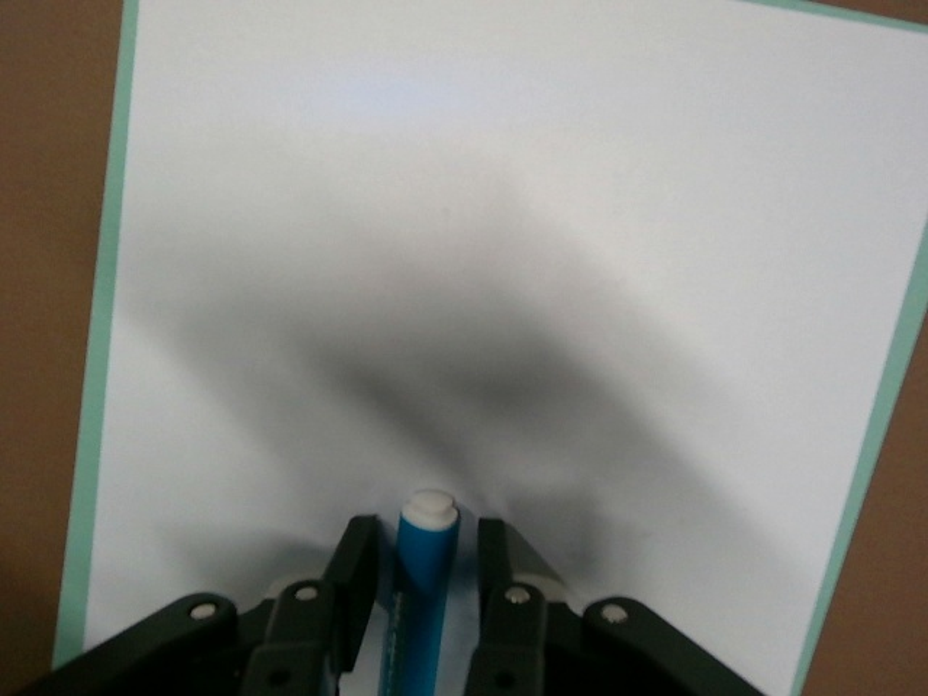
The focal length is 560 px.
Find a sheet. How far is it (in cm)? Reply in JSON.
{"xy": [506, 218], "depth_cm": 14.9}
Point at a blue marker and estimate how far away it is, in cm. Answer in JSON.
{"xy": [429, 566], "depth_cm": 14.7}
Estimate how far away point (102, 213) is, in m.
0.152
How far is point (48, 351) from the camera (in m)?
0.159
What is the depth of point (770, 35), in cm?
14.1
